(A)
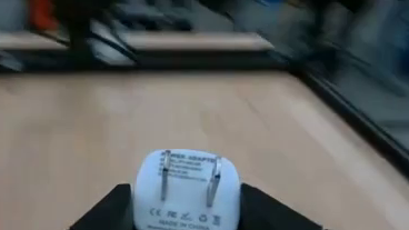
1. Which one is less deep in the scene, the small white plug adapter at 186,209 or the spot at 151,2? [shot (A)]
the small white plug adapter at 186,209
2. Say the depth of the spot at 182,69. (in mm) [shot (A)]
594 millimeters
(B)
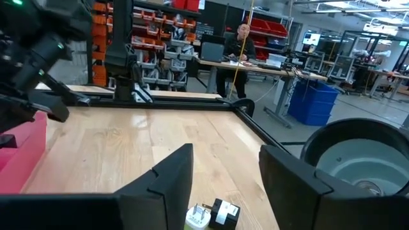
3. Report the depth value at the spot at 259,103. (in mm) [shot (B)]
3543 millimeters
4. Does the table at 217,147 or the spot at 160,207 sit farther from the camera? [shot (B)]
the table at 217,147
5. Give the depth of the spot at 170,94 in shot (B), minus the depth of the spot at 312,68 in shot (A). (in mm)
140 millimeters
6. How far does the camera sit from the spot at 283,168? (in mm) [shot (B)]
77 millimeters
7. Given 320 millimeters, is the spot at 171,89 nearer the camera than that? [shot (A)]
no
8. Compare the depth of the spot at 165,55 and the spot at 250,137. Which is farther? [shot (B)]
the spot at 165,55
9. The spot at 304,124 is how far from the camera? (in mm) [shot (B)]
2998 millimeters
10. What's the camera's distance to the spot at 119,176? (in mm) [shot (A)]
357 millimeters
